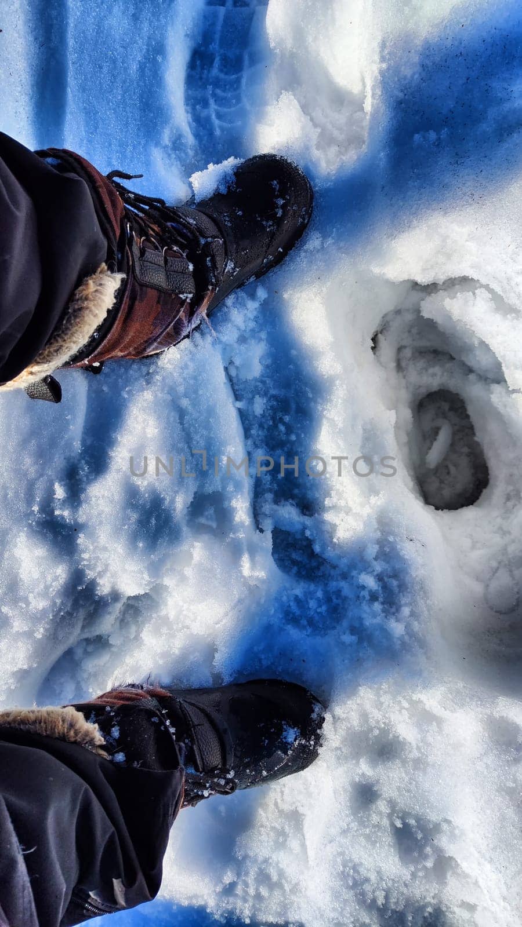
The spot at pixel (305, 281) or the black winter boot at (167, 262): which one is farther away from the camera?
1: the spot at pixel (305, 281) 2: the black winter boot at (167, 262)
1
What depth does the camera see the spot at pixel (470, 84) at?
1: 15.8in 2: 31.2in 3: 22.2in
3
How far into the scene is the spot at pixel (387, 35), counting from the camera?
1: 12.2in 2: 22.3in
2
